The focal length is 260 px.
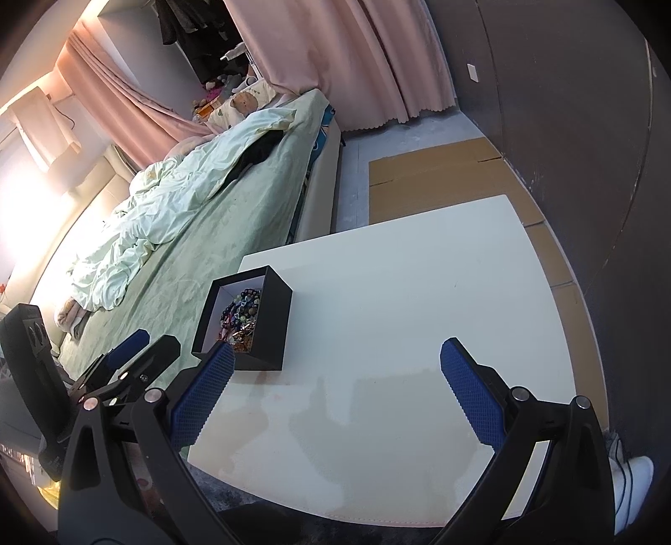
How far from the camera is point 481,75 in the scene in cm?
78.2

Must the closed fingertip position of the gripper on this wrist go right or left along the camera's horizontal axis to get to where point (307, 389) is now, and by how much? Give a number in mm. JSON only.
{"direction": "left", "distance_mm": 33}

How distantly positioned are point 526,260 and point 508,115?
921mm

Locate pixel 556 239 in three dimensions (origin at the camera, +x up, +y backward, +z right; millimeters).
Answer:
(100, -636, 752)

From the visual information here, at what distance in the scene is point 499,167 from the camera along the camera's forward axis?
93.5 cm

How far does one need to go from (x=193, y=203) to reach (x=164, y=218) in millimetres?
125

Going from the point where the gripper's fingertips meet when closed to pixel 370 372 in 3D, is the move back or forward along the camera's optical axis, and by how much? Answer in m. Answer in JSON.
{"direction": "forward", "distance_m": 0.116}

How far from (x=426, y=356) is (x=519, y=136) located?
0.987 meters

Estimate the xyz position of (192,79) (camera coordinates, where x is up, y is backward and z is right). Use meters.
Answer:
(1.896, -1.757, -1.439)

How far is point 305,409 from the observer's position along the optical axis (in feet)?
0.805

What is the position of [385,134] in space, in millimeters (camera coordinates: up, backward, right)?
(884, -1511, 324)

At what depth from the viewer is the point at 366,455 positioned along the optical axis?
0.628 ft

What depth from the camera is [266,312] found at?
0.946ft

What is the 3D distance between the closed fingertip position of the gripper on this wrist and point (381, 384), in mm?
135

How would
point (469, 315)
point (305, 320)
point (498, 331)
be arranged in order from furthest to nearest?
1. point (305, 320)
2. point (469, 315)
3. point (498, 331)

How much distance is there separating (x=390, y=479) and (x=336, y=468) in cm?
5.3

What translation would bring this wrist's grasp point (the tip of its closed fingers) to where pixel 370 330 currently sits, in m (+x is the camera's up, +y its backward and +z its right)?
(-0.030, -0.145, 0.036)

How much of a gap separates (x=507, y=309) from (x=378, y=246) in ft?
0.605

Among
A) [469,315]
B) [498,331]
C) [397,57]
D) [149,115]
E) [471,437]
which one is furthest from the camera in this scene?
[149,115]

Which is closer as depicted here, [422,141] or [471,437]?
[471,437]

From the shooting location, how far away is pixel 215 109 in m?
1.546

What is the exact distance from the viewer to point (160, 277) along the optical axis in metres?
0.596

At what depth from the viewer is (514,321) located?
20.4 cm

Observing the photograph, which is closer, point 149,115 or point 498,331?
point 498,331

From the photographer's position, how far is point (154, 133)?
1.549 meters

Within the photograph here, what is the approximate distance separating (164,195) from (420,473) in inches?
48.15

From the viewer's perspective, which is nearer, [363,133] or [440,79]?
[440,79]
